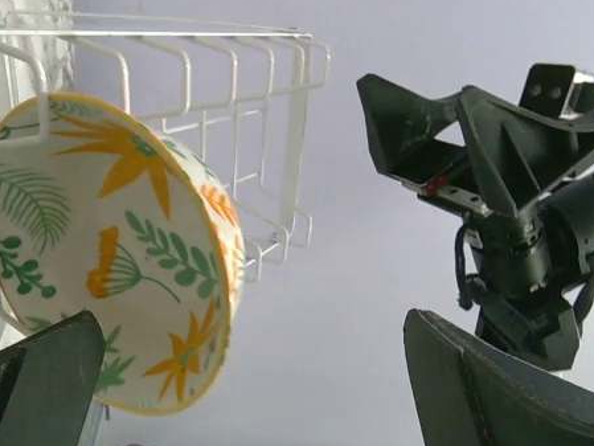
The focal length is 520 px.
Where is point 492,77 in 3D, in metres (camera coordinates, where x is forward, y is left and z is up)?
(0.745, -0.273, 0.202)

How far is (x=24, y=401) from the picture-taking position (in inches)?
3.87

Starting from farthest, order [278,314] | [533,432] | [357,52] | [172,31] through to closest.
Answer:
[278,314]
[357,52]
[172,31]
[533,432]

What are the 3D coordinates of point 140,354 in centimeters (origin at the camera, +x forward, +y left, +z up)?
(21.3, 6.6, -5.5)

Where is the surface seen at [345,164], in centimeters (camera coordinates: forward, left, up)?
(74.0, -6.8, 8.1)

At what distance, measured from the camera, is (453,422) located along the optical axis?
109 millimetres

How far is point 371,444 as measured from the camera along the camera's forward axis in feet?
2.844

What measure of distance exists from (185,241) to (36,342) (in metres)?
0.108

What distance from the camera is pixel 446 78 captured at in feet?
2.407

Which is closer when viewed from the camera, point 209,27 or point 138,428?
point 209,27

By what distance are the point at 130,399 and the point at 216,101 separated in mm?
537

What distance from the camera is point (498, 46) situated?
735mm

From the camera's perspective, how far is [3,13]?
0.340 m

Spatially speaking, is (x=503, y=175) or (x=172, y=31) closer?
(x=503, y=175)

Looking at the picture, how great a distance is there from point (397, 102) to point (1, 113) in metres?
0.263

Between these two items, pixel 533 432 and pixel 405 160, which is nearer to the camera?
pixel 533 432

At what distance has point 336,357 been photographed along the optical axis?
81.4 centimetres

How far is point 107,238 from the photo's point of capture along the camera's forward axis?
23.0 centimetres

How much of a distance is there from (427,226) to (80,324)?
70.5 cm

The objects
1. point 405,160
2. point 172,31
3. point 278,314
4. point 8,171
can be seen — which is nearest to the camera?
point 8,171

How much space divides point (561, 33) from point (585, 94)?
1.365 feet

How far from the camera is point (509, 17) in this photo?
729 mm
